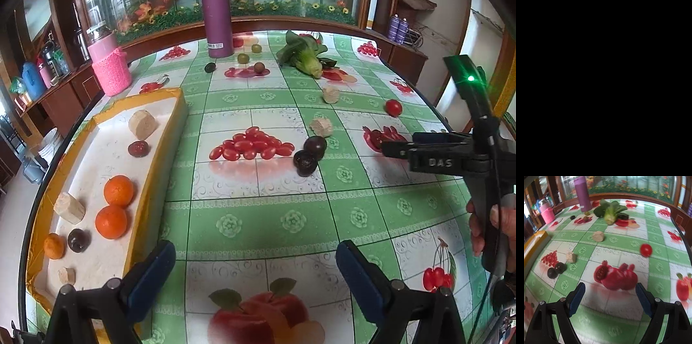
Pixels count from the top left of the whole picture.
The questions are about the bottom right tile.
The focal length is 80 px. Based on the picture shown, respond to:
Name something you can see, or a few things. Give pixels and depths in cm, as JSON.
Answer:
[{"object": "red tomato", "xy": [646, 249], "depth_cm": 15.6}]

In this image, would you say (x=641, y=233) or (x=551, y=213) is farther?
(x=551, y=213)

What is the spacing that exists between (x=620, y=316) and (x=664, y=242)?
232 millimetres

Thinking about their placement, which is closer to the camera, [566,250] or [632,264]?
[632,264]

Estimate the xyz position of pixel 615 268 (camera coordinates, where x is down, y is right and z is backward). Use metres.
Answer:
(0.017, 0.016, -0.162)

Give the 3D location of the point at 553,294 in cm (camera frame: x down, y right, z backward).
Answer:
(7.6, -12.3, -13.6)

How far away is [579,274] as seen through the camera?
0.523ft

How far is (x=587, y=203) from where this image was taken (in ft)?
1.10

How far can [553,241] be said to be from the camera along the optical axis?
9.48 inches

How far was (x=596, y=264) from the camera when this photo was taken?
0.17 m

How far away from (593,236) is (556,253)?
12.5cm

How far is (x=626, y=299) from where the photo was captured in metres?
0.12

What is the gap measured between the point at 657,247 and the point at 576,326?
0.26m

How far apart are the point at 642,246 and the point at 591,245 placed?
128 millimetres

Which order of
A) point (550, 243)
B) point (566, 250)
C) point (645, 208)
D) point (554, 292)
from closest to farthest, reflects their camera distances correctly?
point (554, 292) < point (566, 250) < point (550, 243) < point (645, 208)

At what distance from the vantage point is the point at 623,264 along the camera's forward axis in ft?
0.54

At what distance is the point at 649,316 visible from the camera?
0.327 feet

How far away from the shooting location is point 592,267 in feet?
0.55
